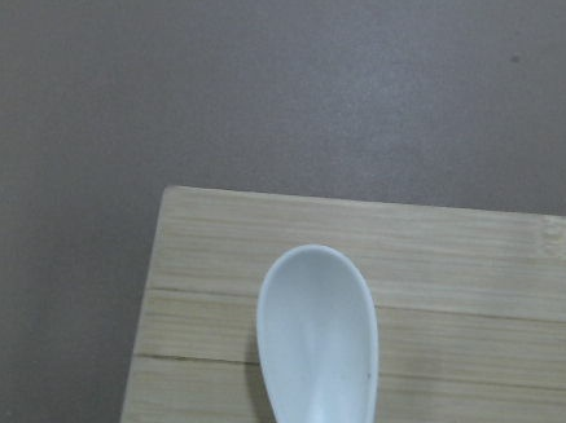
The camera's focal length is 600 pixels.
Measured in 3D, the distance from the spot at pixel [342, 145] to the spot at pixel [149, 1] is 4.5 inches.
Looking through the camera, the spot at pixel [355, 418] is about 6.7 inches away.
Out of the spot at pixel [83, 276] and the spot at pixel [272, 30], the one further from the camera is the spot at pixel [272, 30].
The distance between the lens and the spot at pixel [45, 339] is 8.2 inches.
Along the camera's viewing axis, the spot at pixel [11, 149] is 9.5 inches out.
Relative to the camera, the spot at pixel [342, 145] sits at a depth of 9.8 inches.
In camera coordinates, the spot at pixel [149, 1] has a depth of 11.1 inches.
